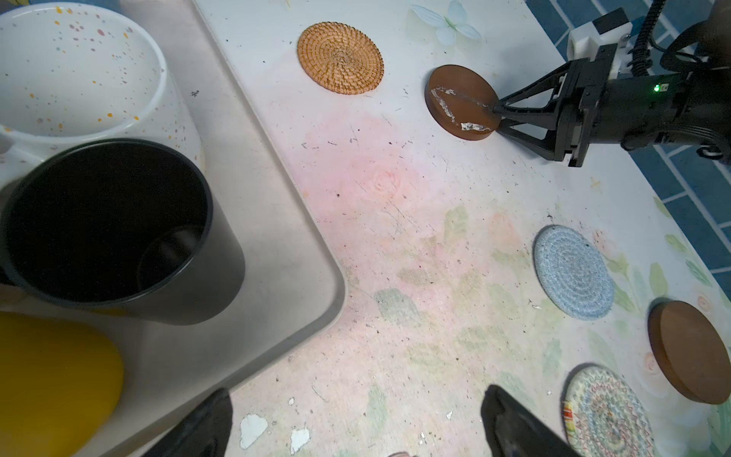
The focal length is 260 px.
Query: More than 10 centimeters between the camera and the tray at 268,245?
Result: Yes.
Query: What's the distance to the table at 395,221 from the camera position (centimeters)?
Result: About 27.0 centimeters.
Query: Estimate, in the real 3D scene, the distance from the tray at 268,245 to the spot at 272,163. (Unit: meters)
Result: About 0.080 meters, straight-line.
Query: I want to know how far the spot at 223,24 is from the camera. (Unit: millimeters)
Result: The spot at 223,24 sits about 295 millimeters away.
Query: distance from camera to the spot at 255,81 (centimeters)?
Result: 28.1 centimeters from the camera.
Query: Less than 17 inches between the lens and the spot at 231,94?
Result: Yes.
